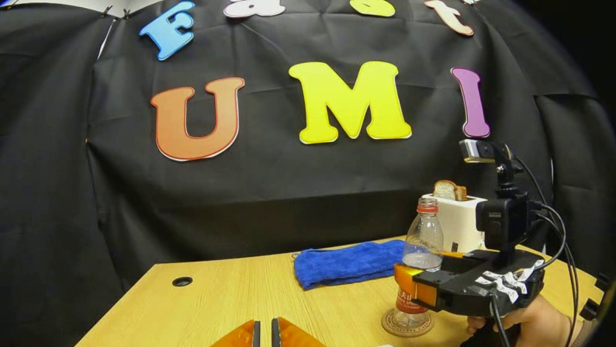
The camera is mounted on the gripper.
Q1. Can you estimate how far the spot at pixel column 162, row 284 is from the spot at pixel column 371, row 196, in metres? Round it.
A1. Around 0.63 meters, point to point.

Q2. Report the depth value at the spot at pixel column 152, row 109. (Unit: metres) Round it.
A2. That's 0.67 meters.

Q3. how far the spot at pixel column 322, row 34 from the spot at pixel column 132, row 299
(Unit: metres) Round it.
A3. My estimate is 1.02 meters.

Q4. Give the depth of the spot at pixel column 132, row 299 relative to the camera. (Unit: metres) Round it.
A4. It's about 0.37 meters away.

Q5. The spot at pixel column 164, row 102 — depth, in metres? Round it.
A5. It's roughly 0.68 meters from the lens.

